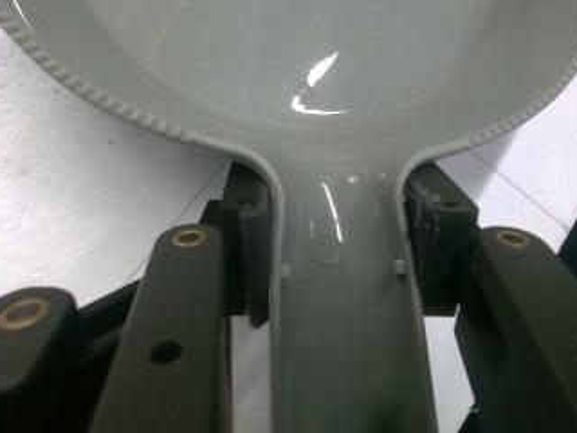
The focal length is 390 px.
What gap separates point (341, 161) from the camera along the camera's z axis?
95 mm

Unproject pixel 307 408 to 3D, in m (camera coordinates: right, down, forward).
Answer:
(0.004, 0.037, 0.075)

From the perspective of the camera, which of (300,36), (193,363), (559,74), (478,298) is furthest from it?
(300,36)

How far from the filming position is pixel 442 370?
113 mm

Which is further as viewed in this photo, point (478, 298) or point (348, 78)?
point (348, 78)

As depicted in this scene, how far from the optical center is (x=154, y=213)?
112mm

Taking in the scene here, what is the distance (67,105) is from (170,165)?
34 mm

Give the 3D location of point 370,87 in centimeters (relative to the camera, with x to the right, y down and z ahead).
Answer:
(2.4, -3.8, 11.4)

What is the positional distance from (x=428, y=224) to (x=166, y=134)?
5.7 centimetres

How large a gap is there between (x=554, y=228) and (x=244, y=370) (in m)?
0.109

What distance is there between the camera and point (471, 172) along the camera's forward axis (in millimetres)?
125

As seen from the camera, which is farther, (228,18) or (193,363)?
(228,18)

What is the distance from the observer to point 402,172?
0.287ft

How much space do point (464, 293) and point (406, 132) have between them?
0.046 meters

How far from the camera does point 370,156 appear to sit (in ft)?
0.316

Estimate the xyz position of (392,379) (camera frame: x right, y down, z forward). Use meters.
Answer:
(0.020, 0.032, 0.075)

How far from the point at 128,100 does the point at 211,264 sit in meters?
0.043

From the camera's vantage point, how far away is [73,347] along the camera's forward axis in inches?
2.42

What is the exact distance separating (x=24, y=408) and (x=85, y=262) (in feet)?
0.209

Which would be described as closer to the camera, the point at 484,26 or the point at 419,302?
the point at 419,302

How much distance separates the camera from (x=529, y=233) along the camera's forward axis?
78mm

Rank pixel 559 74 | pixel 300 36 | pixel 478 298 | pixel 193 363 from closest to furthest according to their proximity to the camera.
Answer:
1. pixel 193 363
2. pixel 478 298
3. pixel 559 74
4. pixel 300 36

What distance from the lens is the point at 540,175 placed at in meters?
0.128
